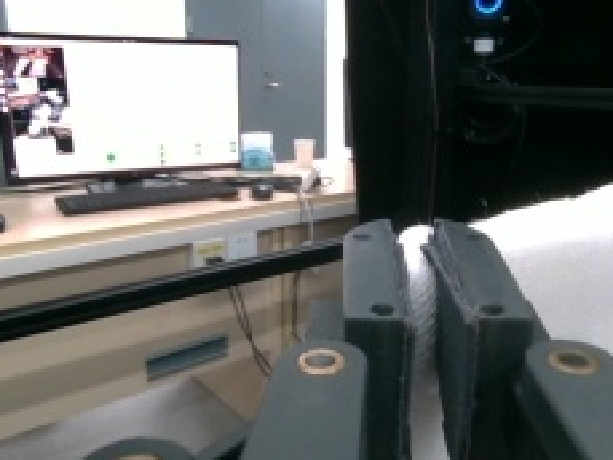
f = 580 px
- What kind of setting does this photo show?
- It looks like an indoor office or lab workspace with a desk.
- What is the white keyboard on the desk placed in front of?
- The keyboard is black, not white, and it is in front of a monitor.
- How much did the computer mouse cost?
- The photo can't show that.
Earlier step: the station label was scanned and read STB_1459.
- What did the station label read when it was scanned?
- STB_1459
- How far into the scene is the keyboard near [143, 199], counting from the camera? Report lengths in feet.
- That's 4.9 ft.
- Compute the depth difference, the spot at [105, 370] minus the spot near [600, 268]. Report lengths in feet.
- 4.0 ft, approximately.
